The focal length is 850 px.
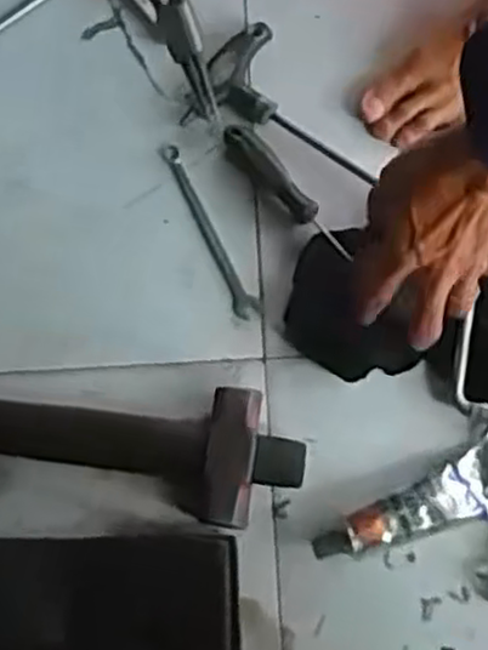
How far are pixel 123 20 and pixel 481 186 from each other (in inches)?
14.15

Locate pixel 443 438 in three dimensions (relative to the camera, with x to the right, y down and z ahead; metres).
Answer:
(0.136, 0.076, 0.594)

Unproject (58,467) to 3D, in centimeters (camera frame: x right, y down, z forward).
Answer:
(-13.0, 9.8, 61.2)

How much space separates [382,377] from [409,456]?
5.5 cm

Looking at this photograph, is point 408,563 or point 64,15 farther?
point 64,15

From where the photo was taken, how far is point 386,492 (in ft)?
1.921

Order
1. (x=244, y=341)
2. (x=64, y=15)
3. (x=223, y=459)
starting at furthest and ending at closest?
(x=64, y=15)
(x=244, y=341)
(x=223, y=459)

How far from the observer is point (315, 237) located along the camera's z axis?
0.620 m

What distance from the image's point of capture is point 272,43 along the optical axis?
0.671 m

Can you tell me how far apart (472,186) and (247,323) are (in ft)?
0.700

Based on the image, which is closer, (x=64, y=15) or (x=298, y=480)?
(x=298, y=480)

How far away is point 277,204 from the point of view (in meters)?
0.634

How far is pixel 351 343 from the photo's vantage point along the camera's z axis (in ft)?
1.942

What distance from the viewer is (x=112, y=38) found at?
685 millimetres

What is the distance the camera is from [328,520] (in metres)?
0.588

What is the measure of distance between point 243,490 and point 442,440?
0.141 meters

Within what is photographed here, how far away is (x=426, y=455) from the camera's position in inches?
23.25

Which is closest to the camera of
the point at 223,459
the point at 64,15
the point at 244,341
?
the point at 223,459

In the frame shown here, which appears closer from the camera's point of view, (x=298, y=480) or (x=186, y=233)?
(x=298, y=480)

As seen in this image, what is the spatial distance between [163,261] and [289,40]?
0.212 metres

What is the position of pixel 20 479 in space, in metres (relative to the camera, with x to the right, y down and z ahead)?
(-0.154, 0.105, 0.602)

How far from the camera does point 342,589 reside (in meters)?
0.587

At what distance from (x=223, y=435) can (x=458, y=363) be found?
169 mm
